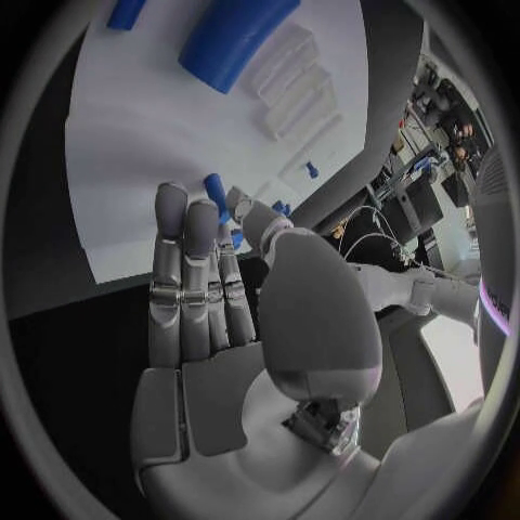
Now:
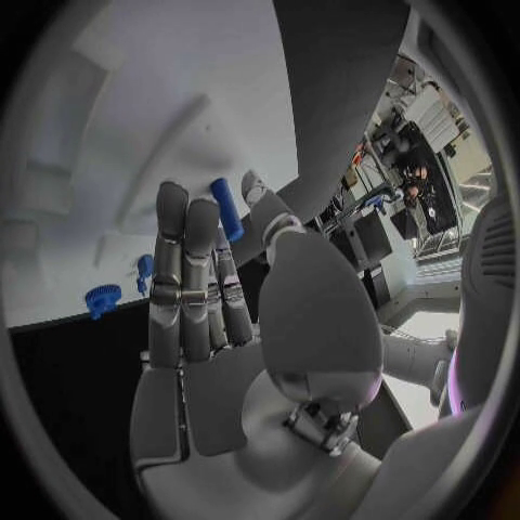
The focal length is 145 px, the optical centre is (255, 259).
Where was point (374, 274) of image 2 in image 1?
[427, 247]
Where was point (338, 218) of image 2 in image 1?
[389, 184]
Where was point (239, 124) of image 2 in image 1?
[347, 124]
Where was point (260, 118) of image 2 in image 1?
[354, 121]
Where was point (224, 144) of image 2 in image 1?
[339, 133]
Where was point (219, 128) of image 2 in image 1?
[340, 126]
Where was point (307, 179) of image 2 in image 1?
[368, 149]
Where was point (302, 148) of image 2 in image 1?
[368, 131]
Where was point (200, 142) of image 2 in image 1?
[332, 133]
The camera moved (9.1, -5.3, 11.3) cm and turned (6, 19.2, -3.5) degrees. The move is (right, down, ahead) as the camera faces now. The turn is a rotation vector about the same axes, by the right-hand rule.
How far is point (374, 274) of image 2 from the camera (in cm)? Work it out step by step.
Same point in image 1: (427, 247)
Lens distortion: too large to triangulate
Estimated depth ~ 248.5 cm
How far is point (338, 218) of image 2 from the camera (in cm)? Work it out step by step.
Same point in image 1: (389, 184)
Lens distortion: too large to triangulate
Estimated depth ~ 93.7 cm
